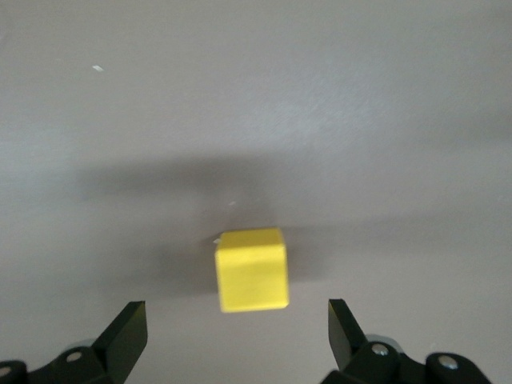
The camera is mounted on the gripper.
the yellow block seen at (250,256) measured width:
5 centimetres
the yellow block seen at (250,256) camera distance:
24 centimetres
